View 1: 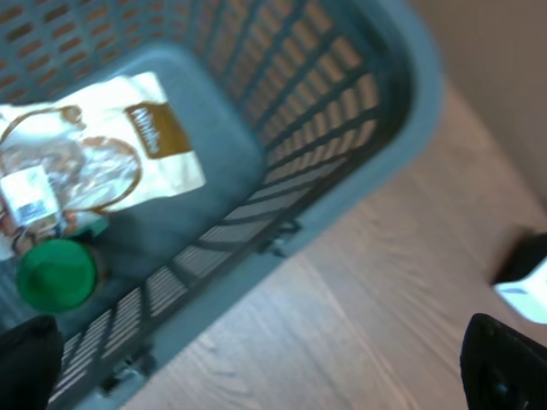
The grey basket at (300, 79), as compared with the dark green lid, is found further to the right in the image.
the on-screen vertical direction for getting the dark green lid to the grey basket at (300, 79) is up
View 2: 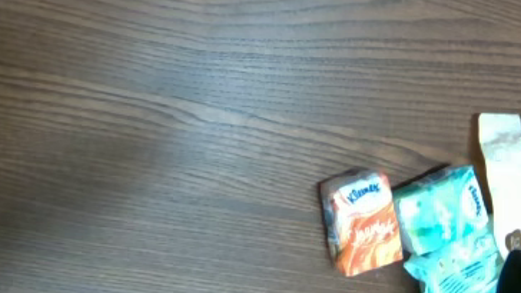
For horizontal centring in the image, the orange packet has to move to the left.
